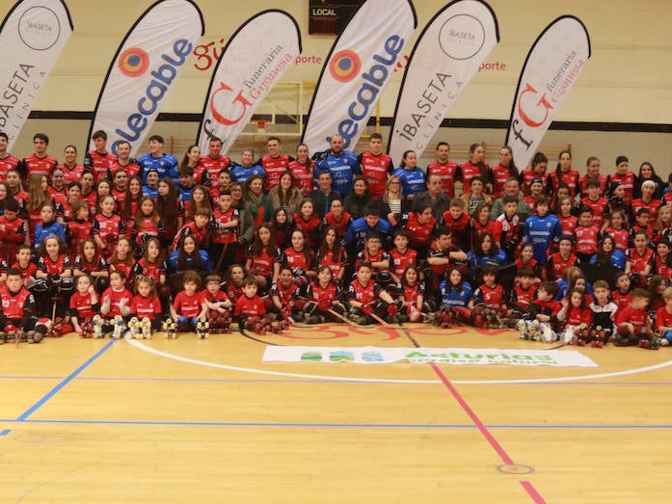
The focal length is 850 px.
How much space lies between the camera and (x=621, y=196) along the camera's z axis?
38.6 ft

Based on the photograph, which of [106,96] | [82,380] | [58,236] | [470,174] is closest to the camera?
[82,380]

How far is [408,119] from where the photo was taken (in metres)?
14.7

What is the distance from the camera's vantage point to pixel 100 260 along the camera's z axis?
10.3m

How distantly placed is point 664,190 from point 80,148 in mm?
11281

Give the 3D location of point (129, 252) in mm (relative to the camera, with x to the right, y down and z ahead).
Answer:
(-2403, 3, 10013)

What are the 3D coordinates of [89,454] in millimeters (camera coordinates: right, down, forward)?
(-1451, 1187, 5115)

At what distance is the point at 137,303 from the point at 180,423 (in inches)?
153

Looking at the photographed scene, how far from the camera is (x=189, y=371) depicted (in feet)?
24.7

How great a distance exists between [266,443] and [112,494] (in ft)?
3.97

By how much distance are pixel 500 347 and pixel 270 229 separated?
331 cm

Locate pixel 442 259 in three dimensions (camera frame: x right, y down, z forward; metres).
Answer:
(1.32, 0.09, 10.57)

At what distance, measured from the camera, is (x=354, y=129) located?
582 inches

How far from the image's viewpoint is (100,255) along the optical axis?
33.6 feet

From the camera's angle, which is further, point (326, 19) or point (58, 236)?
point (326, 19)

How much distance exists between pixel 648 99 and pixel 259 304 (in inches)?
459

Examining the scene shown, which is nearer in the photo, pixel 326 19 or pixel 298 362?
pixel 298 362

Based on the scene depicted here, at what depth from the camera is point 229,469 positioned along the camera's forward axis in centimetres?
489

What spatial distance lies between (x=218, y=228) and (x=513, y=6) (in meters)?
10.0

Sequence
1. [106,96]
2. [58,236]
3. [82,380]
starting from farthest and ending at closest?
[106,96] → [58,236] → [82,380]

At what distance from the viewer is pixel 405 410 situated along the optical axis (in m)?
6.29

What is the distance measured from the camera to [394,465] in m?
5.01

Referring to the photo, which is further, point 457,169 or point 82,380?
point 457,169
